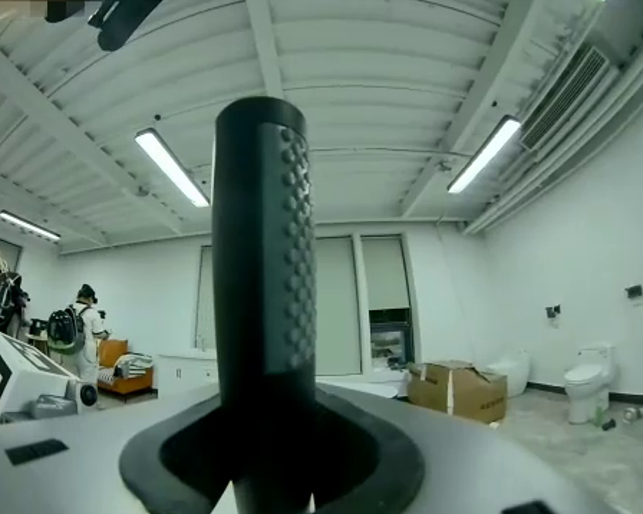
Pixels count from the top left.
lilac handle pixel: No lilac handle in view
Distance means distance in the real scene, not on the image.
point (114, 165) to point (177, 264) dist: 6.4 feet
